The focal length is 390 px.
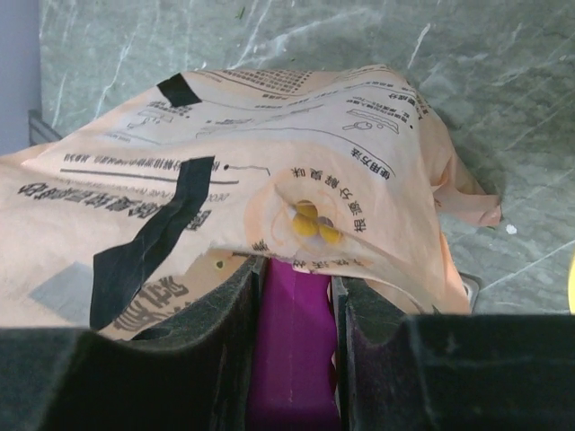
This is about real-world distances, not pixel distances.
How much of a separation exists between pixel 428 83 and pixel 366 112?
5.24 inches

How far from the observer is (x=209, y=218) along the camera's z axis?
0.141 metres

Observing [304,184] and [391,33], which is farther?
[391,33]

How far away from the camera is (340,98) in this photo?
0.171m

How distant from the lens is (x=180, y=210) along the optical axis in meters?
0.149

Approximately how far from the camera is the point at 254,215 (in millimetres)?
135

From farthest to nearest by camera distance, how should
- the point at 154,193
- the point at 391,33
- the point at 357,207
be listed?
the point at 391,33, the point at 154,193, the point at 357,207

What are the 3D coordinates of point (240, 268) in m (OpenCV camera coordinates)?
(-0.015, 0.017, 0.126)

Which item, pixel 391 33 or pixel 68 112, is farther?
pixel 68 112

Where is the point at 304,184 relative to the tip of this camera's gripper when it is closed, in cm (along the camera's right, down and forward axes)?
(0.0, -2.9, -1.3)

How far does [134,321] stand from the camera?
13.4cm

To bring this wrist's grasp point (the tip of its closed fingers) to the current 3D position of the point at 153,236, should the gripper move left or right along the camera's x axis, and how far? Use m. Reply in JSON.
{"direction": "left", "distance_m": 0.054}

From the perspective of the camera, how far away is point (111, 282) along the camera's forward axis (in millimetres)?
141

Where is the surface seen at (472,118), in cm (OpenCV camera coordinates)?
(12.4, -6.5, 25.2)

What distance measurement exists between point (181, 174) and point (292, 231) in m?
0.056

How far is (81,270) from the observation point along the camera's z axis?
14.8 cm

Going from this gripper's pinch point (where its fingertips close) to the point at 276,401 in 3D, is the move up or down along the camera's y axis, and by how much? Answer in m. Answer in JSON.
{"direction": "down", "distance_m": 0.023}

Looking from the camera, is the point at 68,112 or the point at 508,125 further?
the point at 68,112

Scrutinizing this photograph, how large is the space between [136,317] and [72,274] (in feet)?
0.113

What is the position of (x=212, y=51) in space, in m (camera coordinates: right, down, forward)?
(-0.071, -0.155, 0.374)

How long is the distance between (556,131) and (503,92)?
4.0 cm

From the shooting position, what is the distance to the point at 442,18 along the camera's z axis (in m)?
0.246

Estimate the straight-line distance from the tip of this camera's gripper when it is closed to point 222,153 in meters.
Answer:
0.053

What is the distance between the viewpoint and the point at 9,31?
54.0 centimetres

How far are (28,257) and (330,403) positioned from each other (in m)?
0.133

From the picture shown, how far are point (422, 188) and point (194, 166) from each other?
9.1 centimetres

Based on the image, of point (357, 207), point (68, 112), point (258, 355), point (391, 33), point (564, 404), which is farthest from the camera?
point (68, 112)
